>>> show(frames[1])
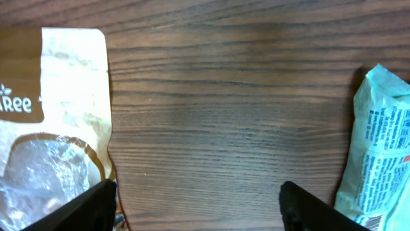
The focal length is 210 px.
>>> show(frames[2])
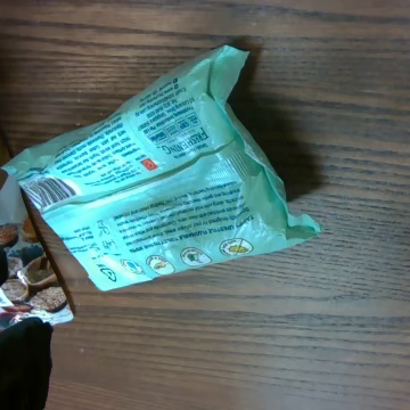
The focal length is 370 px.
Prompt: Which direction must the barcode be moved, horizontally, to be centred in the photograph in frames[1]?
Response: left

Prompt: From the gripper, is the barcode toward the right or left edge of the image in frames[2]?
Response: left

